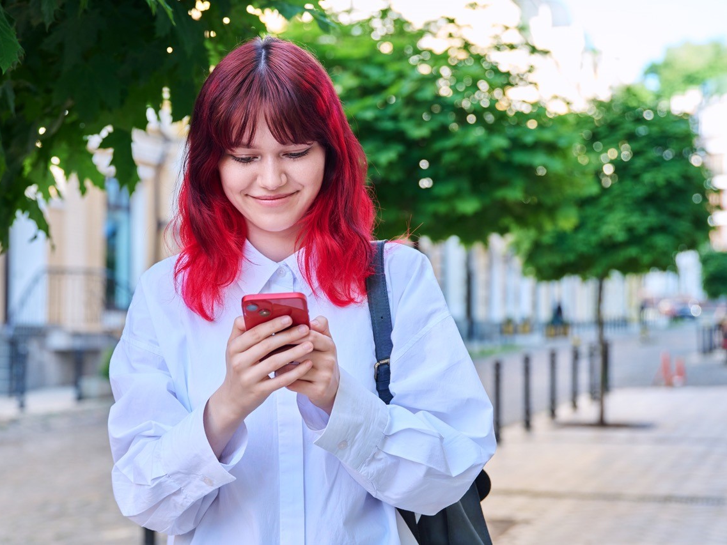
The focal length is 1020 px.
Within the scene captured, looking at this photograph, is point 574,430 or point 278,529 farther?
point 574,430

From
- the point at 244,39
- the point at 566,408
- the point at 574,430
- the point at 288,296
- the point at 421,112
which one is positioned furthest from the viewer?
the point at 566,408

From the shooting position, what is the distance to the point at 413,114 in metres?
7.69

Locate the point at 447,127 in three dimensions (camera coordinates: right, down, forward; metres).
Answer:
(0.64, -1.10, 7.72)

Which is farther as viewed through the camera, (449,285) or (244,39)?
(449,285)

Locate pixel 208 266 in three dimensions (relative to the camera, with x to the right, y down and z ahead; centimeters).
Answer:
(-29, -1, 193)

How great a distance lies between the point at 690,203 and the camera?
1349 cm

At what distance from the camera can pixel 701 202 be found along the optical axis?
13598mm

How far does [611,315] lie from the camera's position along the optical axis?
64.3 metres

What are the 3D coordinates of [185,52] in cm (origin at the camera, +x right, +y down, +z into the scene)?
(-48, -60, 277)

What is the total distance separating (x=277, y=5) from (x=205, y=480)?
1.91 metres

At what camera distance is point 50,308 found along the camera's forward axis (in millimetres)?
19362

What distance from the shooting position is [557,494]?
8.81m

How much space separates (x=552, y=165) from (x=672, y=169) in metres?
6.12

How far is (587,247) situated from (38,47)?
11.6 meters

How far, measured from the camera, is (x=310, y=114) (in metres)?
1.85

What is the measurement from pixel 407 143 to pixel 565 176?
4.69 ft

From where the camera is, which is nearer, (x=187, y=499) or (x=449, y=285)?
(x=187, y=499)

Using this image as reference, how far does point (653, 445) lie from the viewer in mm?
11935

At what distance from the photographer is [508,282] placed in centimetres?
4531

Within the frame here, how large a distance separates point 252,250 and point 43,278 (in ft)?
59.3

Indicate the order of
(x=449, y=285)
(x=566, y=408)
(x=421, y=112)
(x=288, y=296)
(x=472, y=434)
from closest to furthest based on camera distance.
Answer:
(x=288, y=296)
(x=472, y=434)
(x=421, y=112)
(x=566, y=408)
(x=449, y=285)

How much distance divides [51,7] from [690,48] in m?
63.5
